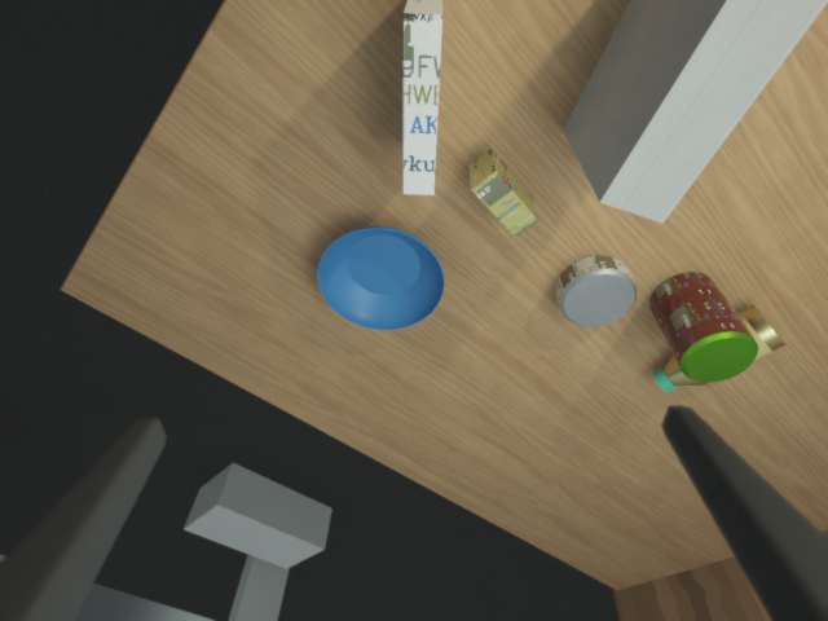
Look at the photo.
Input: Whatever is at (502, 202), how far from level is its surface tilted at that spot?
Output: approximately 0 deg
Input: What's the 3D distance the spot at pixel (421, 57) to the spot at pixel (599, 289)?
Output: approximately 33 cm
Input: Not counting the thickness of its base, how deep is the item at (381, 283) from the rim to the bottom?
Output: approximately 3 cm
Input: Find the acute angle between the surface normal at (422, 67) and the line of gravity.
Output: approximately 0 deg
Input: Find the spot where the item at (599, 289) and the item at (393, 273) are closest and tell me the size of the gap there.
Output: approximately 13 cm
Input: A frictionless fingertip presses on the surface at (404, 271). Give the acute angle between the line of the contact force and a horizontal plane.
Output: approximately 90 deg
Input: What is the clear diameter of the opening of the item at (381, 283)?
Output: approximately 14 cm
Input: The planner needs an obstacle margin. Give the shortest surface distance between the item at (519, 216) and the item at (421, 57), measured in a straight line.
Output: approximately 4 cm
